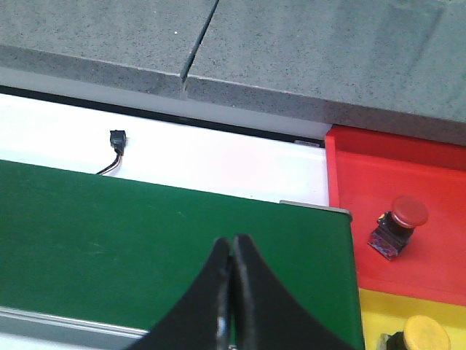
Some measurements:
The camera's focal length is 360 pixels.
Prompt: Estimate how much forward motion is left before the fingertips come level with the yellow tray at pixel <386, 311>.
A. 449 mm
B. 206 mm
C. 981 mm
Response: B. 206 mm

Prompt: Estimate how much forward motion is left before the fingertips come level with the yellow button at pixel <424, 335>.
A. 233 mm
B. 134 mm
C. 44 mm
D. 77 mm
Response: B. 134 mm

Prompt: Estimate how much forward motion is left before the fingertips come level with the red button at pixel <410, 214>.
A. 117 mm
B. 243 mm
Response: B. 243 mm

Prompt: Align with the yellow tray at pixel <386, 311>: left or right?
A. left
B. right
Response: B. right

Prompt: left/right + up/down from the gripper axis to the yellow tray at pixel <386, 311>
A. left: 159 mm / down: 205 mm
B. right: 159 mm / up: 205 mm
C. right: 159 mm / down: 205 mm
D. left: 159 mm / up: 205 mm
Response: C. right: 159 mm / down: 205 mm

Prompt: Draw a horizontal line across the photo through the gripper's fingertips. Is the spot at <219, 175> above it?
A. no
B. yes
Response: B. yes

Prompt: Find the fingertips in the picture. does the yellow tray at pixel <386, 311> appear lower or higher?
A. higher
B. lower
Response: B. lower

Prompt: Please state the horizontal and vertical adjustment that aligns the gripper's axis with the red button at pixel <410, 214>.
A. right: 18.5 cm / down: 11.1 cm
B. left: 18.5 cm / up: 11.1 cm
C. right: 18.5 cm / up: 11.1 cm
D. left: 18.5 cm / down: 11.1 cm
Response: A. right: 18.5 cm / down: 11.1 cm

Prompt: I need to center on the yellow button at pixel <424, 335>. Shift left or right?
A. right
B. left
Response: A. right

